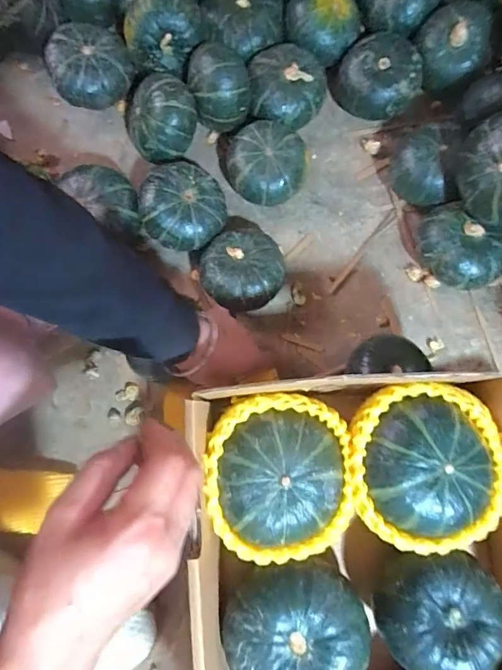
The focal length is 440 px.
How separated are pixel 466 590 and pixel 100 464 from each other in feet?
0.92

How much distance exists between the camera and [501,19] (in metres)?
0.49

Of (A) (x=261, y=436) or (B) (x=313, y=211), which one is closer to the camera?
(A) (x=261, y=436)

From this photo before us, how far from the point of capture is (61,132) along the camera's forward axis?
570 millimetres

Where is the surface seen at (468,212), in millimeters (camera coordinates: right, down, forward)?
(234, -132, 468)

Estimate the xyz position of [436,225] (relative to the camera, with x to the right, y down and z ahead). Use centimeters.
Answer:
(20.9, -12.3, 49.1)

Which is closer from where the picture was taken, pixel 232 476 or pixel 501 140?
pixel 232 476

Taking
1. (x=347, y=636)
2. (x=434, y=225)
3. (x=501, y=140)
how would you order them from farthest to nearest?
(x=434, y=225) → (x=501, y=140) → (x=347, y=636)

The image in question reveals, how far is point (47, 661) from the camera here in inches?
7.83

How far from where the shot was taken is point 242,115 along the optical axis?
1.680 feet

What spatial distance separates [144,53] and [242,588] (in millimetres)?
580

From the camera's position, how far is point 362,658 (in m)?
0.32

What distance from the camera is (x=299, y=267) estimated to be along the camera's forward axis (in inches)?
21.13

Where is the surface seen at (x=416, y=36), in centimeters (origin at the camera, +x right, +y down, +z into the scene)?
(20.2, -36.4, 53.1)

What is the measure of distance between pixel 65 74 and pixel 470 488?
0.60 m

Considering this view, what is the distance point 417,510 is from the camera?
1.067 feet

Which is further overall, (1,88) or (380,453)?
(1,88)

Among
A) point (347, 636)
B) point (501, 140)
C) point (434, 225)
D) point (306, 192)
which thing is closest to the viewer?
point (347, 636)

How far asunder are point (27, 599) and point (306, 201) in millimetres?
483

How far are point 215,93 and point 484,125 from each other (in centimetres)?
28.5

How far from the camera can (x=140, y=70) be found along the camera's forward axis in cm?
53.8

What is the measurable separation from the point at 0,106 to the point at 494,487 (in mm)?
706

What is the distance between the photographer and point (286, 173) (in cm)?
49.8
